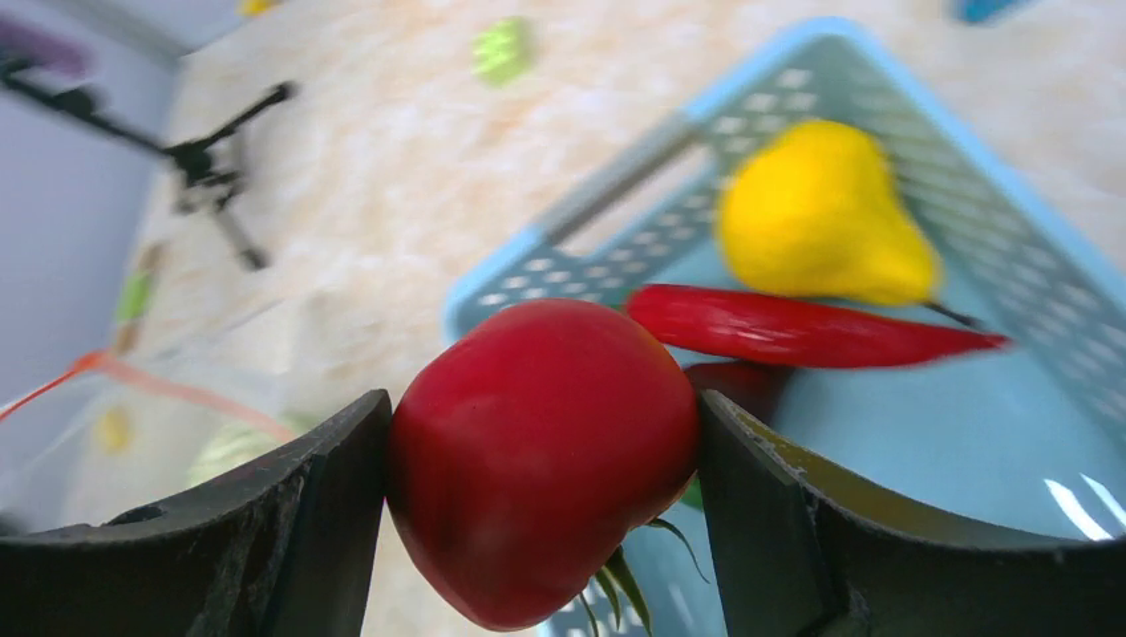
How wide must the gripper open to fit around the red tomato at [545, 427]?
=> Approximately 7.1cm.
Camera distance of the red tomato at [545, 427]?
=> Approximately 11.1cm.
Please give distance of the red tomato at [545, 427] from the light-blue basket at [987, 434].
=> Approximately 20.5cm.
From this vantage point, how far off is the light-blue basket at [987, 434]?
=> Approximately 22.3cm.
